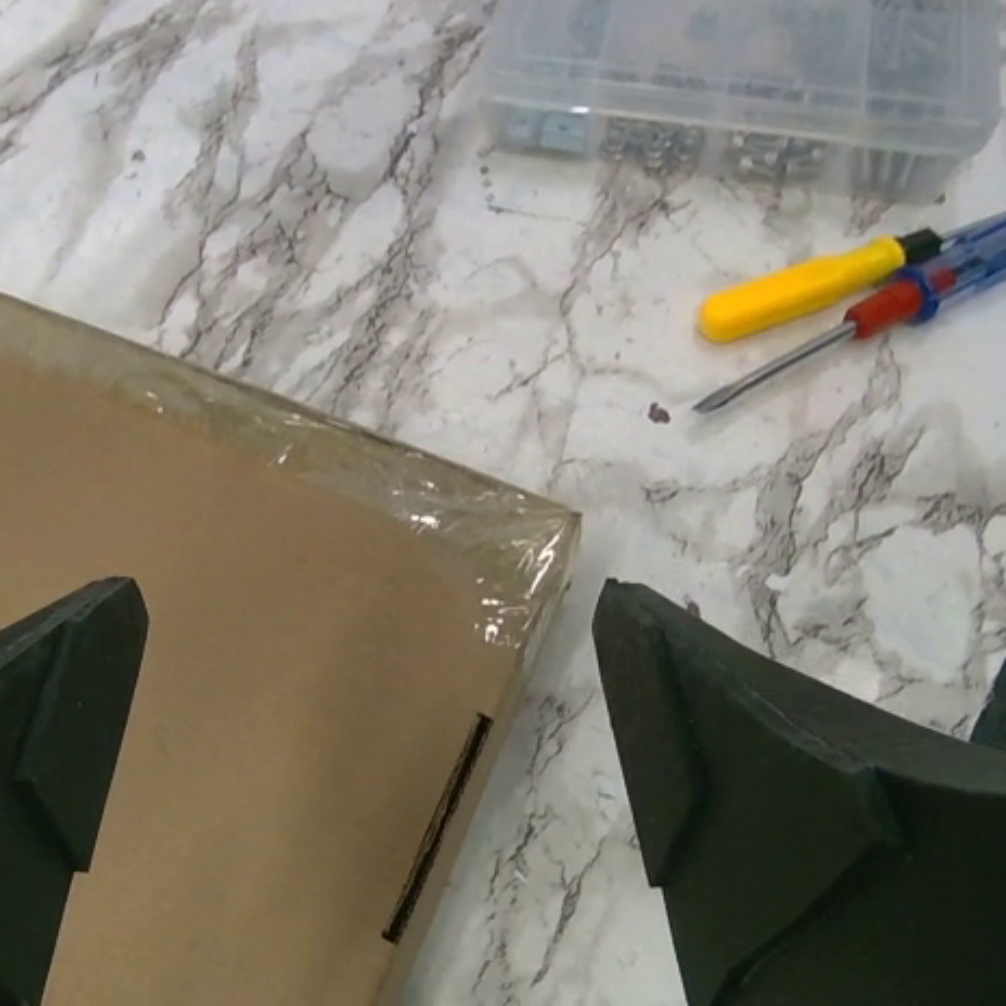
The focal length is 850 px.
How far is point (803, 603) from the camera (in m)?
0.292
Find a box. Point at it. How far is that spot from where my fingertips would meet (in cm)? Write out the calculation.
Where the fingertips would meet: at (367, 604), depth ≈ 14.9 cm
Box: at (844, 79), depth ≈ 34.0 cm
Forward = object depth − fingertip depth = 34.0 − 14.9 = 19.1 cm
Right of the fingertips ≈ 18.4 cm
Down from the fingertips ≈ -18.8 cm
Total distance = √(forward² + right² + down²) = √(19.1² + 18.4² + (-18.8)²) = 32.5 cm
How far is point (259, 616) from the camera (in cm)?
24.1
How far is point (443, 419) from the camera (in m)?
0.335
